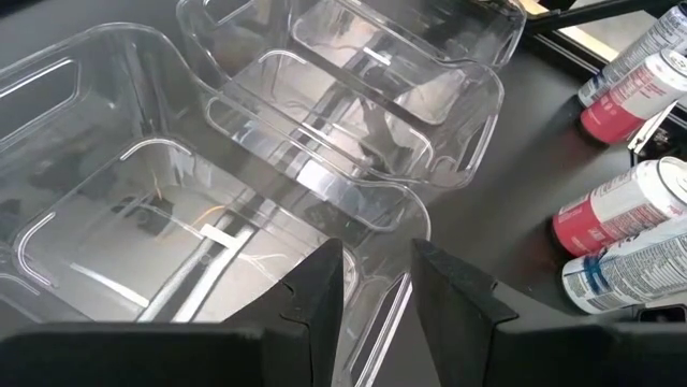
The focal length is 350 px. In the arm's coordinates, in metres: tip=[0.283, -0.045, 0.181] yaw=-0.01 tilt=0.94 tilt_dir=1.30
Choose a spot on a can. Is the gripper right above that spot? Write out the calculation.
Can: at (640, 199)
Where the gripper would land: (280, 346)
Offset right in the image ~ 0.341 m
Offset up in the image ~ 0.139 m
Image right, in the arm's axes = (cos(yaw), sin(yaw)) = (cos(-0.01), sin(-0.01)) = (1.000, -0.010)
Image up, in the arm's axes = (-sin(yaw), cos(yaw)) = (0.010, 1.000)
Move = offset right * image right + offset up * image up = 0.341 * (1.000, -0.010) + 0.139 * (0.010, 1.000) = (0.342, 0.136) m
Goal = tip + move = (0.283, -0.045) + (0.342, 0.136) = (0.625, 0.091) m
Length of the move = sqrt(0.342**2 + 0.136**2) = 0.368 m
Lined up (within 0.02 m)? 0.368 >= 0.02, so no
